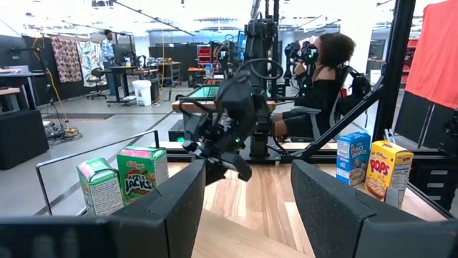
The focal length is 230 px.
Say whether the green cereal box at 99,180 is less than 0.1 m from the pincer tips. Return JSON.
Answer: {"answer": false}
